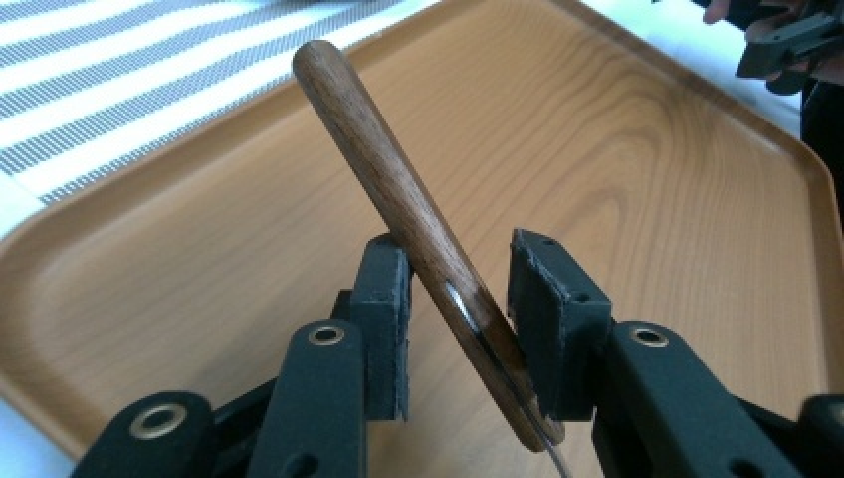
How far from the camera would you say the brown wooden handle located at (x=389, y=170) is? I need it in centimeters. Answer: Close to 8.8 centimeters.
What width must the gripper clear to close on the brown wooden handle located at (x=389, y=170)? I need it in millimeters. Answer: That'd be about 10 millimeters.
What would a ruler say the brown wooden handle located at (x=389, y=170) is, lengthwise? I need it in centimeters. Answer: About 9.3 centimeters.
